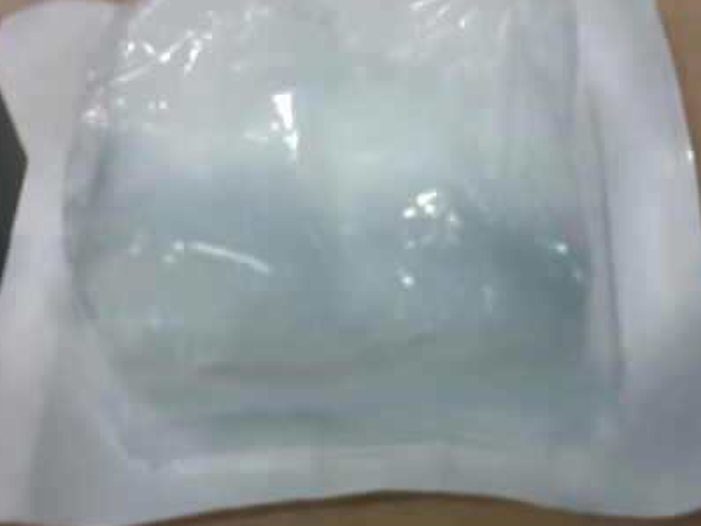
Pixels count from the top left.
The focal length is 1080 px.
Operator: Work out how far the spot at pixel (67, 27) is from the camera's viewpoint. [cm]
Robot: 14.8
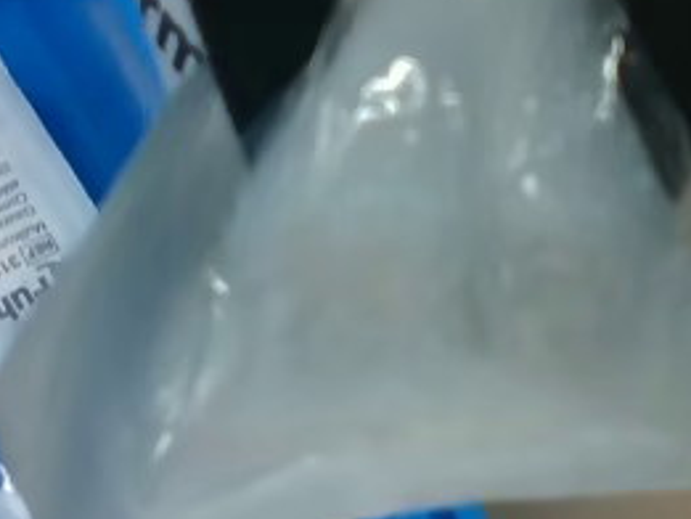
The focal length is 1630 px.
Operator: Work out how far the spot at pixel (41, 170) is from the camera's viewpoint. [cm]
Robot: 36.0
